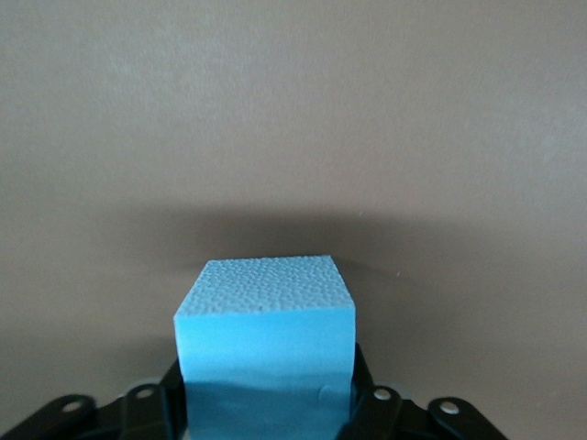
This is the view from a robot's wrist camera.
Operator: From this vantage point, how far off is the sky-blue block at (266, 324) (m)?
Robot: 0.118 metres
Operator: What vertical correction in the tool frame aligns the tool tip with the sky-blue block at (266, 324) (m)?
Robot: up: 0.033 metres
